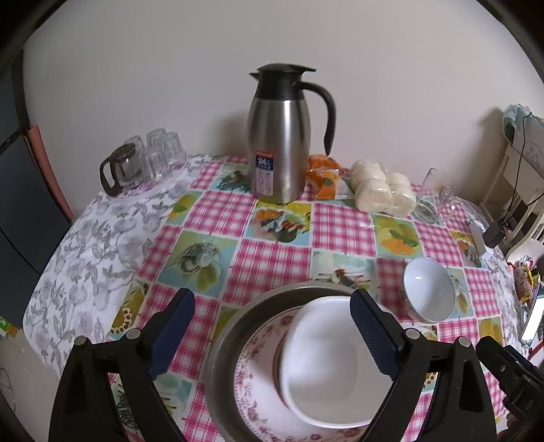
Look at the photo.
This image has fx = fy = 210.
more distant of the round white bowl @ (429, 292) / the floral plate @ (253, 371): The round white bowl
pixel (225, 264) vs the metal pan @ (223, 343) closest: The metal pan @ (223, 343)
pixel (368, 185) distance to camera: 376mm
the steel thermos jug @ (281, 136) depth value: 332mm
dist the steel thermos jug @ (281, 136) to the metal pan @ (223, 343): 322mm
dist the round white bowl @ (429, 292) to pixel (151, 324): 382mm
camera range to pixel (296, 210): 422mm
